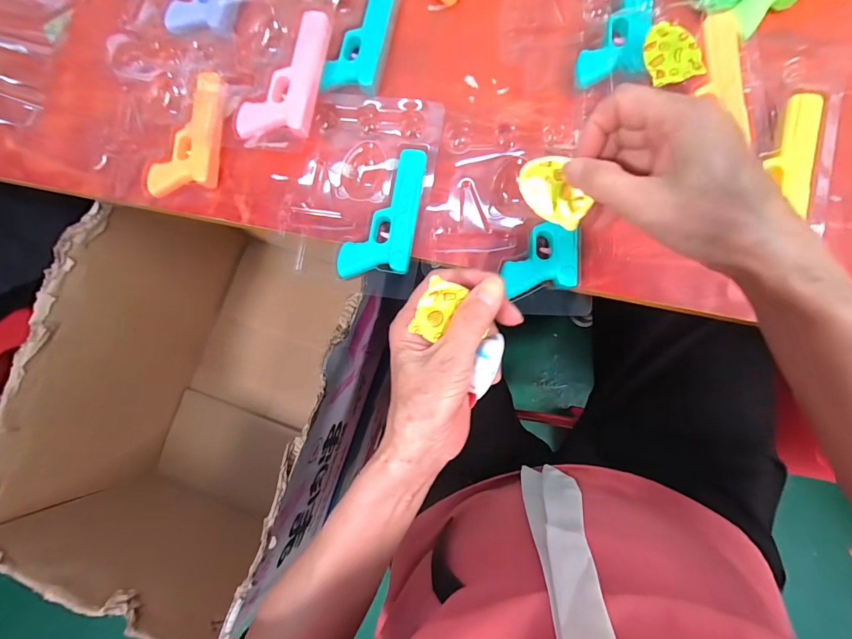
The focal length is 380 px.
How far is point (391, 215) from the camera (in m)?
0.324
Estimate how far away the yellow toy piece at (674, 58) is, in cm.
29.3
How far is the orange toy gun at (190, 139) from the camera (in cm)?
35.4
